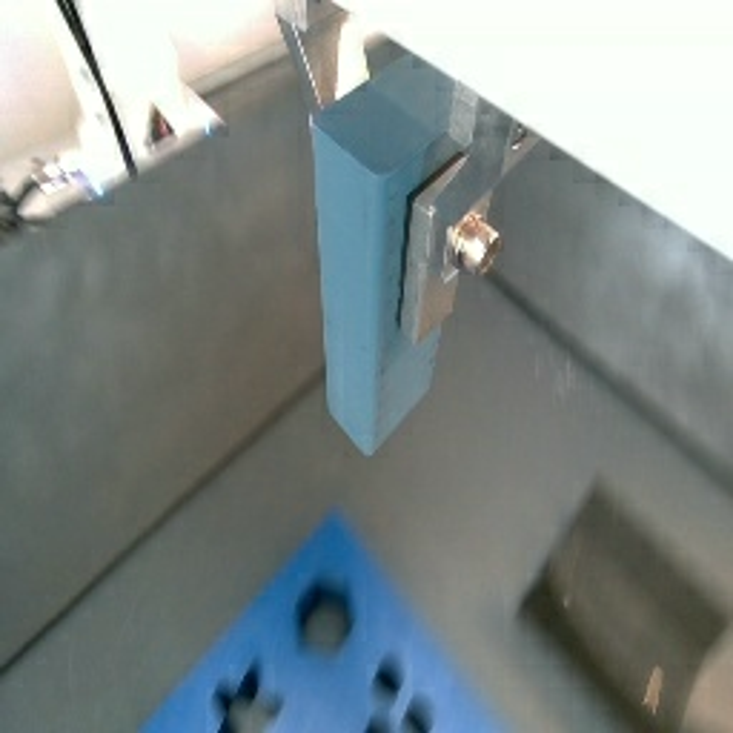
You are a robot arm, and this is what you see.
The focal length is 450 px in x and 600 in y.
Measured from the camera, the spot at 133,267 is 37.9 centimeters away.
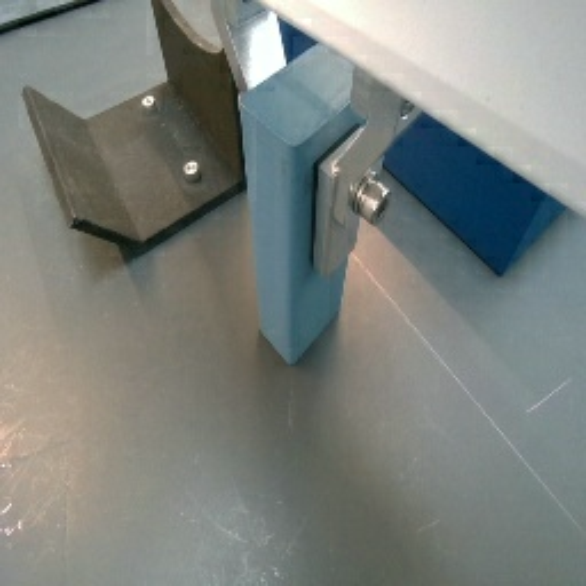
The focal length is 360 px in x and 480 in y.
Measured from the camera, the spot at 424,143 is 21.1 centimeters away.
